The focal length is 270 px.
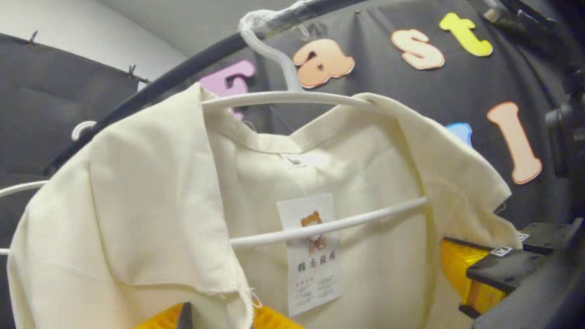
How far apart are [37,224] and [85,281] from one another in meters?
0.040

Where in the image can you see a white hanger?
(292, 97)

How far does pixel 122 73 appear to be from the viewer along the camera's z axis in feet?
3.803

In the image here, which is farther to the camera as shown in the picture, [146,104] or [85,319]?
[146,104]

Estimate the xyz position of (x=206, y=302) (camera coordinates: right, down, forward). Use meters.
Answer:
(-0.036, 0.075, 0.106)

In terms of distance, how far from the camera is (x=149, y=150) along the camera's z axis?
0.114 metres

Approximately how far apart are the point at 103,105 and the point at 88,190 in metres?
1.196

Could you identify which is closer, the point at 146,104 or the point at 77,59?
the point at 146,104

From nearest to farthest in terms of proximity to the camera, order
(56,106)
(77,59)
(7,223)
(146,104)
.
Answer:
(146,104), (7,223), (56,106), (77,59)

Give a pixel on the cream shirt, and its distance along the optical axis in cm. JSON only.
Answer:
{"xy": [141, 214], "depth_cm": 10.9}

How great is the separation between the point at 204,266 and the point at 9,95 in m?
1.076

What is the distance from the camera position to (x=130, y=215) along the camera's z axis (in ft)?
0.351

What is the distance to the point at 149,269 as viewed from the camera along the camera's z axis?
0.346 feet

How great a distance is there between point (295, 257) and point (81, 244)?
0.129m

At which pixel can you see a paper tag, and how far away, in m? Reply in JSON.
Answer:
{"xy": [312, 251], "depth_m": 0.177}

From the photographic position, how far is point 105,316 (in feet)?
0.262

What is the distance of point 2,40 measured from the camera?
0.448m

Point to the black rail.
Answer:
[174,73]

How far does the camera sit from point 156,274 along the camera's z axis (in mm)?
106

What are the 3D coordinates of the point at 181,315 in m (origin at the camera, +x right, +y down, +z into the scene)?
(-0.045, 0.080, 0.096)

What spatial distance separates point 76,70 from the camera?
85.8cm
